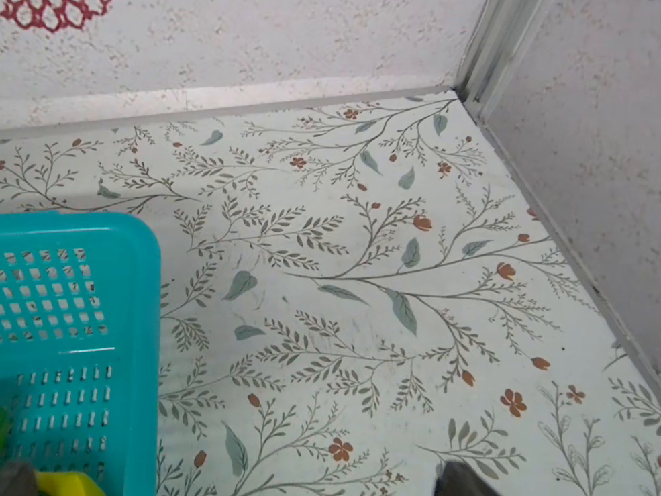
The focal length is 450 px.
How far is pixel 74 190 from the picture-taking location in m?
0.382

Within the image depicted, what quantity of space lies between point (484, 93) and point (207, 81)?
0.321m

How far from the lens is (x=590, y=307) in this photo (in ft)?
1.331

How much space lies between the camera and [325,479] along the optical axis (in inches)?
11.62

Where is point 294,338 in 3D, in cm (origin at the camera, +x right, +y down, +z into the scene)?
(-3.1, 6.3, 34.3)

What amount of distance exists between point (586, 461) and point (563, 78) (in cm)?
32.3

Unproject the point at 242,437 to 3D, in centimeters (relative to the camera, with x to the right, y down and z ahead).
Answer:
(-6.1, 11.8, 29.8)

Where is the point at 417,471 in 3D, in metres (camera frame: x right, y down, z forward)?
(0.051, 0.133, 0.310)

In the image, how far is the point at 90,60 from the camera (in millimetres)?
420

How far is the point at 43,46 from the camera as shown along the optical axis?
0.394 m

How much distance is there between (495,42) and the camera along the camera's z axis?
52.2 centimetres

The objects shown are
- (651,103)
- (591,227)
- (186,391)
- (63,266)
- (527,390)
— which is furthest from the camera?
(591,227)

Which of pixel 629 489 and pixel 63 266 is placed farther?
pixel 629 489

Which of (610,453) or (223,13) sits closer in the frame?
(610,453)

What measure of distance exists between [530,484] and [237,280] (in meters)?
0.232

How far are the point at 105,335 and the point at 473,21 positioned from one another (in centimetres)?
48.9

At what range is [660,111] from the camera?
40.7cm

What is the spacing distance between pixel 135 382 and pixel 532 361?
288 millimetres

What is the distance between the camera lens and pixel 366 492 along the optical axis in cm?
29.7

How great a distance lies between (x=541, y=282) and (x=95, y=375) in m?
0.357

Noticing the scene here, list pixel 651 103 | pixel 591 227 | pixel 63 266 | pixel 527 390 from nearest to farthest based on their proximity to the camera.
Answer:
1. pixel 63 266
2. pixel 527 390
3. pixel 651 103
4. pixel 591 227

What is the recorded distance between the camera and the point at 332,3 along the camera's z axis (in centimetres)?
46.2

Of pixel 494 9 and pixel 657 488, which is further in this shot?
pixel 494 9
